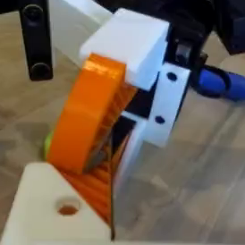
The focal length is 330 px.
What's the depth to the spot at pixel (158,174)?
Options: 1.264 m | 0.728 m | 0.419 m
0.419 m
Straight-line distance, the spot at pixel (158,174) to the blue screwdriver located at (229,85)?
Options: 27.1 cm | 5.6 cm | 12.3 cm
27.1 cm
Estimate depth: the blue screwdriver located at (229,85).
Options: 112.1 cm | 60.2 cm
60.2 cm
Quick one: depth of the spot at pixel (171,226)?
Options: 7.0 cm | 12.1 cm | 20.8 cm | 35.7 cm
35.7 cm
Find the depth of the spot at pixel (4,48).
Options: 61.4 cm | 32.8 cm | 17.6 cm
61.4 cm
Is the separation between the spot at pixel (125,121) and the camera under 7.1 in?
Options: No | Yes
No
